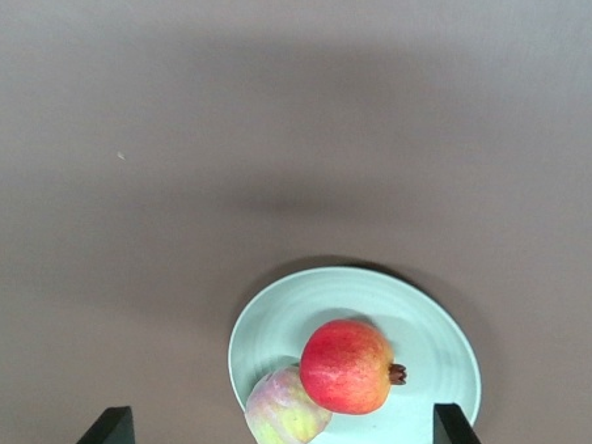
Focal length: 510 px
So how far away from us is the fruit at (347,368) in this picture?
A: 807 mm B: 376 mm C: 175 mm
B

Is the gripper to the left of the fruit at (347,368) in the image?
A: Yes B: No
A

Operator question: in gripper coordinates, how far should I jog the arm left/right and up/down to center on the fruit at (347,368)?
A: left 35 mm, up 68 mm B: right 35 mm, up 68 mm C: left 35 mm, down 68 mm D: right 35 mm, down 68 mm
D

